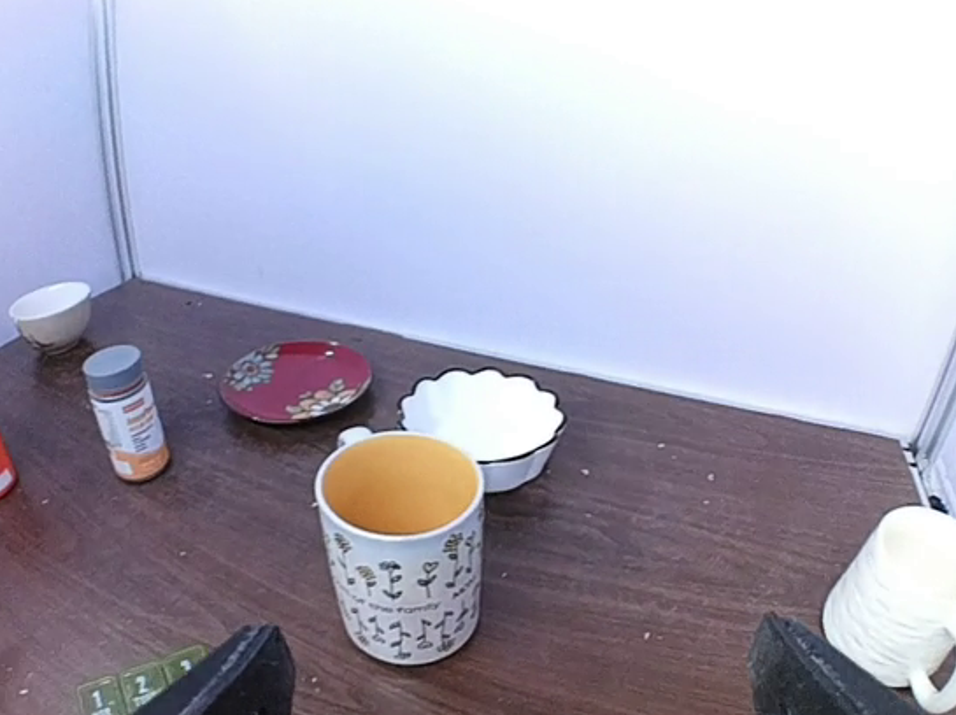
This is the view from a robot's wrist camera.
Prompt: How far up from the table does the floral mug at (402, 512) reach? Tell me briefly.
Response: Its top is 0.119 m up.

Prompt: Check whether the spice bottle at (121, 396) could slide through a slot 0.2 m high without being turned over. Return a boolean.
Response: true

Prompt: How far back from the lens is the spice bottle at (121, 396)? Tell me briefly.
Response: The depth is 0.397 m.

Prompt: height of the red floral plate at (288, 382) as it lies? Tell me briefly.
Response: Its top is 0.017 m up.

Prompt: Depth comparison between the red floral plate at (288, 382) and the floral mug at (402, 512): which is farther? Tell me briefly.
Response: That would be the red floral plate.

